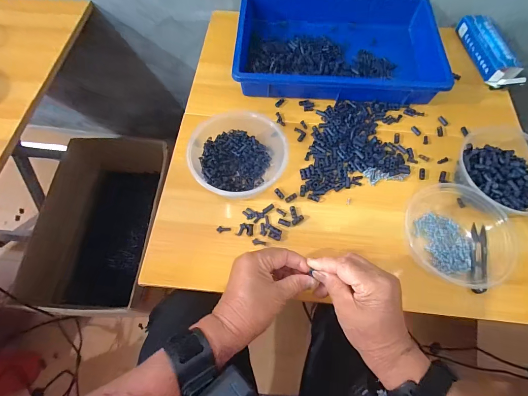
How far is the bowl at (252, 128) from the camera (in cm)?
44.1
